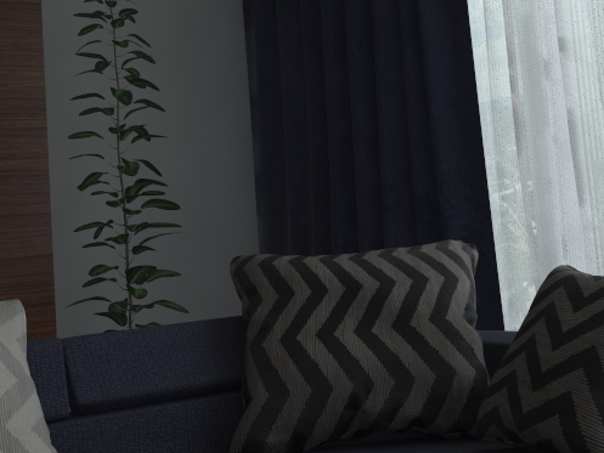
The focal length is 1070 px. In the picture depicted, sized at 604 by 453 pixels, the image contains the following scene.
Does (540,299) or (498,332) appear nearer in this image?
(540,299)

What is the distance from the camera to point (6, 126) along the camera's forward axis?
325cm

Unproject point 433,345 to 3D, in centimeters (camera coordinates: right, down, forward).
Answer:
(28, 26, 234)

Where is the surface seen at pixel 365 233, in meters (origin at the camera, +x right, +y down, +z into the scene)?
(0.23, 0.03, 3.91)

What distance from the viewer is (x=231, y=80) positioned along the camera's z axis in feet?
15.6

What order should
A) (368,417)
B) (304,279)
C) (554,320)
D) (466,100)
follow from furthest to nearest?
(466,100)
(304,279)
(368,417)
(554,320)

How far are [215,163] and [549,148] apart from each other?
1856 millimetres

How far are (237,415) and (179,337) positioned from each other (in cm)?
22

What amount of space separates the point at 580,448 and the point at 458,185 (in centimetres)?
167

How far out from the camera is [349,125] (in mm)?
4072

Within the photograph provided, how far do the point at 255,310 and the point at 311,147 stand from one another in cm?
186

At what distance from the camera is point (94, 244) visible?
3994 mm

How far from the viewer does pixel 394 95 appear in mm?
3753

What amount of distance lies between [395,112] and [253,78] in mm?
1142

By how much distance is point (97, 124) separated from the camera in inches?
175

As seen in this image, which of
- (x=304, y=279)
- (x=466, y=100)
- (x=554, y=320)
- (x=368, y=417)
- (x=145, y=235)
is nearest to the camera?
(x=554, y=320)

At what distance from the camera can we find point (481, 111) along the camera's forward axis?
136 inches

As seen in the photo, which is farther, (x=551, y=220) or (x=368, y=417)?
(x=551, y=220)

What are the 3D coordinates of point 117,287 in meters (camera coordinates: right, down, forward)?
(-0.73, 0.24, 4.47)

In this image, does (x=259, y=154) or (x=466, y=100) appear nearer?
(x=466, y=100)

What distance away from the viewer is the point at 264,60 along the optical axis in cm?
459

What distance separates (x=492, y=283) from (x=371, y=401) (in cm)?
118

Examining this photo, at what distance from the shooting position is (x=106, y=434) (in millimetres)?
2320
